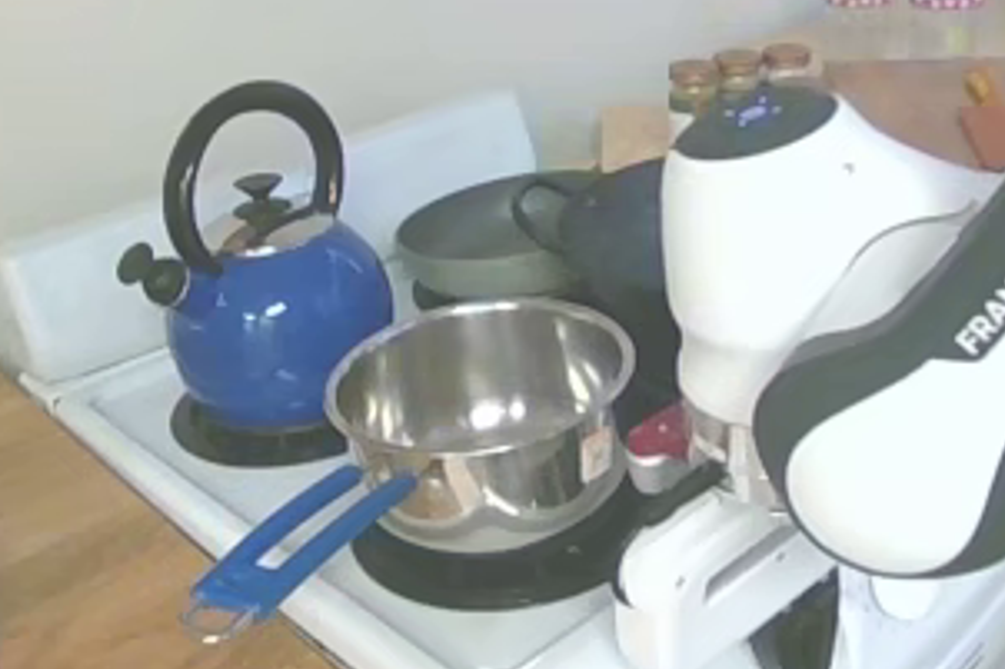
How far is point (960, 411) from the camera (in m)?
0.410
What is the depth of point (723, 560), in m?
0.591
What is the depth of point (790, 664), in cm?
66.1
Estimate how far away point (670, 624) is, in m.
0.577
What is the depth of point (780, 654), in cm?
65.6
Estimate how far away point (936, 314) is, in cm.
40.6
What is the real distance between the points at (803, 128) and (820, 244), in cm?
4.8
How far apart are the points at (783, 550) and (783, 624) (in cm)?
5.6
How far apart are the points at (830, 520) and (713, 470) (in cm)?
14.2
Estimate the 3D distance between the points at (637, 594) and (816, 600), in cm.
12.7
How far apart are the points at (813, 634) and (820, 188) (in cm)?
27.6
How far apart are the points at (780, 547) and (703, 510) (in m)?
0.051
